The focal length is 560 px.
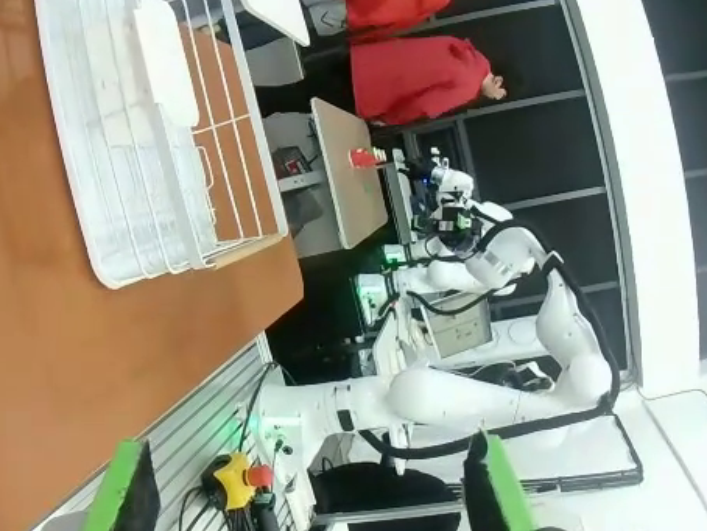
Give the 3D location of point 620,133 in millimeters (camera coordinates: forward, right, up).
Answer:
(4253, 2228, 1108)

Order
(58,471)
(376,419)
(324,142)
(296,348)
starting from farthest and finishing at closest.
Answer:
(296,348)
(324,142)
(376,419)
(58,471)

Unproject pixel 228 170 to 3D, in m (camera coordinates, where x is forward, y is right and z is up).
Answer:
(1.018, -0.230, 0.178)

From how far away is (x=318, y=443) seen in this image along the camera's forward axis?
115.0 centimetres

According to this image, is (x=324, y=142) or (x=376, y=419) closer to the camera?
(x=376, y=419)

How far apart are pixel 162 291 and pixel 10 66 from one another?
0.35 meters

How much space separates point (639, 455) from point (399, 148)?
3300 mm

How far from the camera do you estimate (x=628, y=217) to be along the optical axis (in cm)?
436.9

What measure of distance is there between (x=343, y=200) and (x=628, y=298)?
3.58 metres

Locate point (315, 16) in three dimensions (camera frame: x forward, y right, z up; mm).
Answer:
(2957, -192, 1402)

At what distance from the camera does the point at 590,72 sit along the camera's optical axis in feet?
14.27

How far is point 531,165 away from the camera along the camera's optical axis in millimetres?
4781

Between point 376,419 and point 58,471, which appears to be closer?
point 58,471

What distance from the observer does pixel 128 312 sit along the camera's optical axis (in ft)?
2.09

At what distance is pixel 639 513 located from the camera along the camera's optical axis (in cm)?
318.9

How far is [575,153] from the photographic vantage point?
15.334 ft

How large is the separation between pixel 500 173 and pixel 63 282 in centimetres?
469.6

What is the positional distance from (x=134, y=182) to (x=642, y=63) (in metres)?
4.61

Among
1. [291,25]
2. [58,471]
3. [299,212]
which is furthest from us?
[299,212]

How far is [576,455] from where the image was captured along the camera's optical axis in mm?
3927

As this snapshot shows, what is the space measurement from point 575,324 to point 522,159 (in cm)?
395.7

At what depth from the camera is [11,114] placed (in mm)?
493

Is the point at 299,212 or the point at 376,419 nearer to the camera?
the point at 376,419
